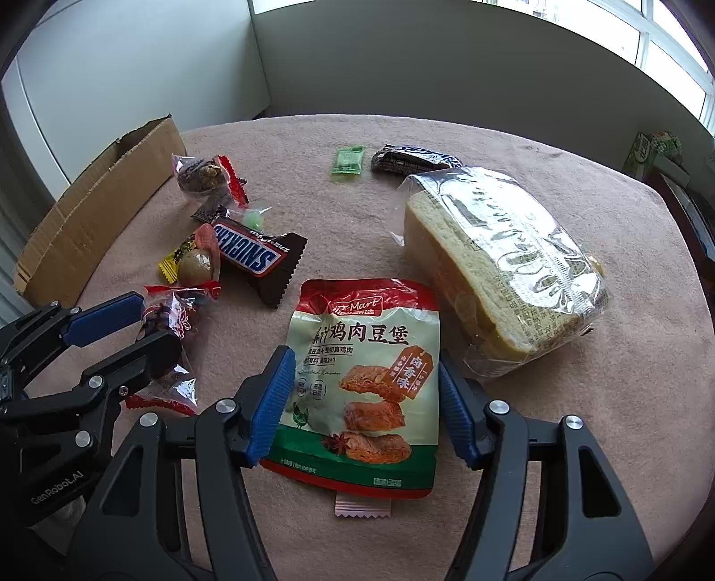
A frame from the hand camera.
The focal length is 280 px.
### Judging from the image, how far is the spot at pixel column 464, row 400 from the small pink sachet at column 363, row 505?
0.062 metres

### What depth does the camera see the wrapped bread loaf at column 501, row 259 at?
0.105 metres

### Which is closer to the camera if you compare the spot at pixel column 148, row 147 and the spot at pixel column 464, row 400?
the spot at pixel column 464, row 400

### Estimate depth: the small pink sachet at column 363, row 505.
0.085 metres

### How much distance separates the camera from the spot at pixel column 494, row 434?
0.066 metres

